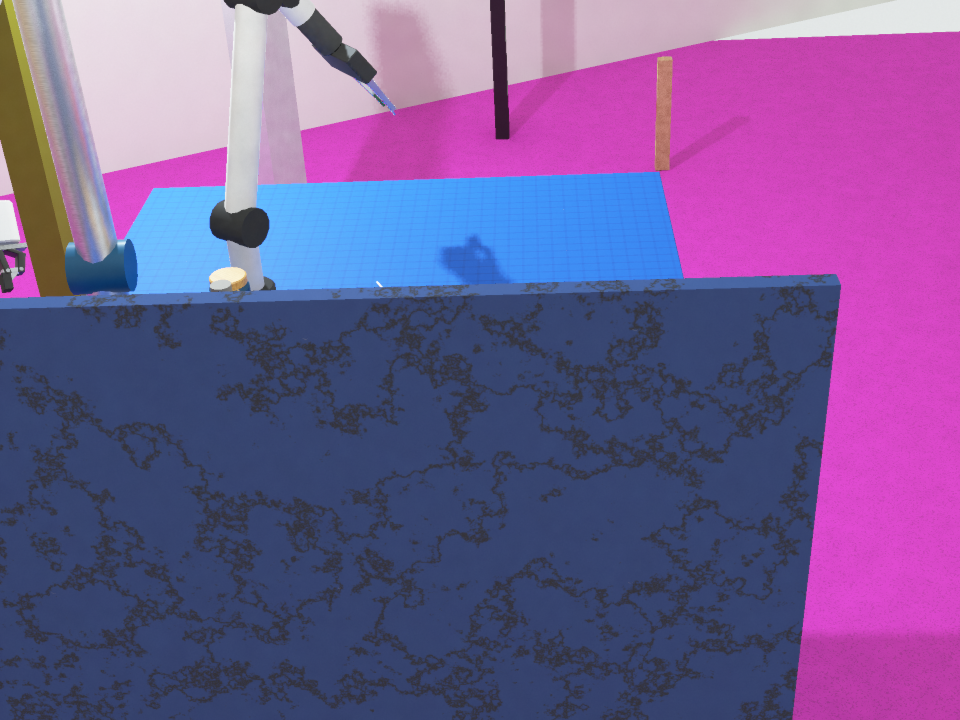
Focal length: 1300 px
Not the pixel distance, the real one: how far is the point at (826, 74) from the point at (945, 374)?

2.43 m

Estimate depth: the point at (154, 91).

5.00 m

How far off is the point at (660, 321) from whoever took this picture?

1.11 m

I'd like the distance from the camera to the point at (945, 374).

3.57 m

What's the camera's distance to the point at (143, 252)?

2.34 m

